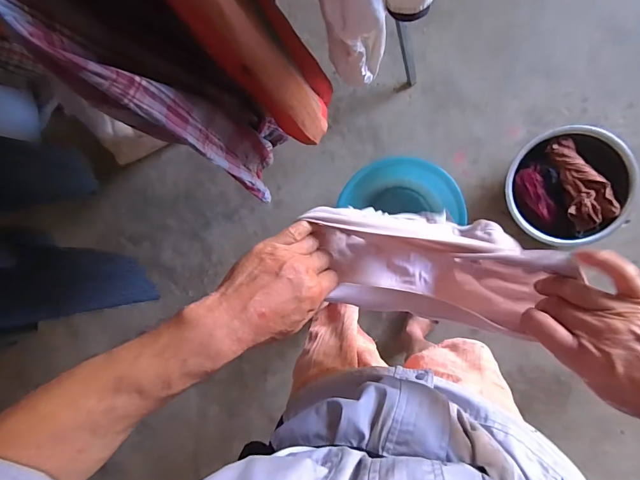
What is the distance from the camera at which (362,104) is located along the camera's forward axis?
49.74 inches

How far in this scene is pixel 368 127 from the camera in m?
1.278

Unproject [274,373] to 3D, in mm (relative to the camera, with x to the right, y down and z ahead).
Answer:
(-171, 496, 1376)

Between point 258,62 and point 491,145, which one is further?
point 491,145

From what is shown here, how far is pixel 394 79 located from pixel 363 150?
0.254 m

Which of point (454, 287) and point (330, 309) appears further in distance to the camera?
point (330, 309)

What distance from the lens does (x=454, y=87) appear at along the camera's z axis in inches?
48.17

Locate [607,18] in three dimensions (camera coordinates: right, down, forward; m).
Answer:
(0.933, -0.720, 1.198)

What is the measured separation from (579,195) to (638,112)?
0.377 metres

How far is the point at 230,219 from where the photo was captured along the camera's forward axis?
4.481ft

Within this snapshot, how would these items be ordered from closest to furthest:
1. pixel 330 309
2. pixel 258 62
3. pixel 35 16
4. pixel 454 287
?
pixel 35 16 → pixel 258 62 → pixel 454 287 → pixel 330 309

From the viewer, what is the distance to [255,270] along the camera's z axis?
0.333 metres

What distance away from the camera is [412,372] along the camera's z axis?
20.74 inches

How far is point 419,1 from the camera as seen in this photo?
0.381m

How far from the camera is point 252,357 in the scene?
1.390 m

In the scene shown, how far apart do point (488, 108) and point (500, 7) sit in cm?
30.9

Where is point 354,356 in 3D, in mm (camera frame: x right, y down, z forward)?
(55, 189, 597)

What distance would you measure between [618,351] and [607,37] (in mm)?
1373

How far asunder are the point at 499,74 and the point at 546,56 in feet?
0.499

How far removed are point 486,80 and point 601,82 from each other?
1.152 feet

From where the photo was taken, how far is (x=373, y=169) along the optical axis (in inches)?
44.57

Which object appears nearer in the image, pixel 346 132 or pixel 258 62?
pixel 258 62

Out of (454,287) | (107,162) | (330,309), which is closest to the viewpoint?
(454,287)
